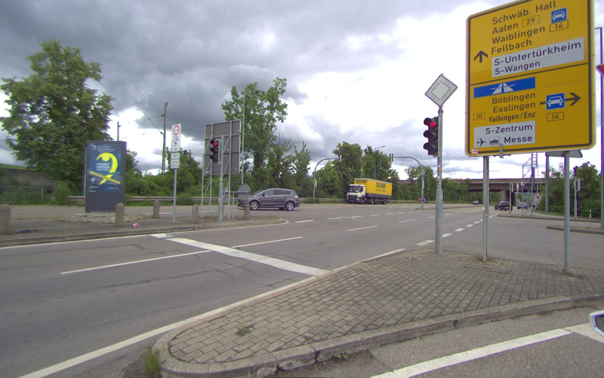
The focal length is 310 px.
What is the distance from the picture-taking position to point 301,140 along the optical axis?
45.6 meters

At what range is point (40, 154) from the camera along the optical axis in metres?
20.3

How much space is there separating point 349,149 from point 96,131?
38937 millimetres

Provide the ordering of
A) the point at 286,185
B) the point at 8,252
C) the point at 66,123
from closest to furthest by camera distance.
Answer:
the point at 8,252 → the point at 66,123 → the point at 286,185

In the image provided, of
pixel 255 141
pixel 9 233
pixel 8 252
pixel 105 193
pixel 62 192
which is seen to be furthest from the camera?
pixel 255 141

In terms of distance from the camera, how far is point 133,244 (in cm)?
751

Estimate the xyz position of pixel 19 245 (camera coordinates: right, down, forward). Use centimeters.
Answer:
(-647, 118, 704)

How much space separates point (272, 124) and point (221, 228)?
1061 inches

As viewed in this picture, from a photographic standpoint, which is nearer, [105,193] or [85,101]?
[105,193]

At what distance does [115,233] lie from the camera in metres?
9.04

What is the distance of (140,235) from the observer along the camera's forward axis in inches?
356

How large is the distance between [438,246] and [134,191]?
22375 millimetres

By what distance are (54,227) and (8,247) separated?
180 centimetres

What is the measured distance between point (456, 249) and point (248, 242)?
19.5ft

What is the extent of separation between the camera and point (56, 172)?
20467 mm

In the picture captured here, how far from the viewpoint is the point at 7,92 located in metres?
19.1

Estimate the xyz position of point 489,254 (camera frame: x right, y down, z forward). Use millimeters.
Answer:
(5010, 1633, 8384)

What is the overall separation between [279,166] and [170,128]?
89.2 ft

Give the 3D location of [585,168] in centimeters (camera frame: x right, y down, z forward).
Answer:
(3698, -289, 4071)

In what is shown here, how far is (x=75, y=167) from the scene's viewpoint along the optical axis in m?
20.8

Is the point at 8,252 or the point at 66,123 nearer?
the point at 8,252

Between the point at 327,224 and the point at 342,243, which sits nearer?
the point at 342,243

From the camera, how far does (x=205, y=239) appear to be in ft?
28.6
